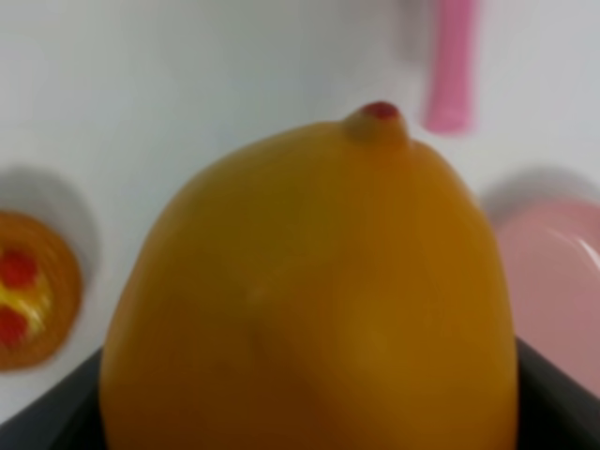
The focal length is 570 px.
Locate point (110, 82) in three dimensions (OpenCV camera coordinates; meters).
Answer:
(-0.091, -0.068, 0.274)

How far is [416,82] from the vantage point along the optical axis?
11.32 inches

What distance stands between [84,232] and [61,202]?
17mm

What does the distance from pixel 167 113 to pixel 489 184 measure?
0.165m

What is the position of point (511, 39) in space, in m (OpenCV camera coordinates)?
(0.106, -0.094, 0.292)

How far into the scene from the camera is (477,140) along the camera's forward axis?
0.955 ft

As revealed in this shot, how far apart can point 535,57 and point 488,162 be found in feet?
0.191

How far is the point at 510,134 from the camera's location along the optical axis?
293 mm

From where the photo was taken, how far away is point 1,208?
27.0 centimetres

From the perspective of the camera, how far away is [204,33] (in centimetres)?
27.7

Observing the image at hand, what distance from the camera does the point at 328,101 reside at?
0.283 m

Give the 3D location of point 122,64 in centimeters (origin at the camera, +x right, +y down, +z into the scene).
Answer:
(-8.6, -7.7, 27.4)

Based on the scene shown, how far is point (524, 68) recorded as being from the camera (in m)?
0.293

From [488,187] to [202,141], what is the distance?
0.478ft

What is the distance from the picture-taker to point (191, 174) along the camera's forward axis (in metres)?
0.278

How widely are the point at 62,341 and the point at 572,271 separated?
256mm

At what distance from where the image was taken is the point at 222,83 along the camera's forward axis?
0.914 feet

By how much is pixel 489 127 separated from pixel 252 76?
4.81 inches
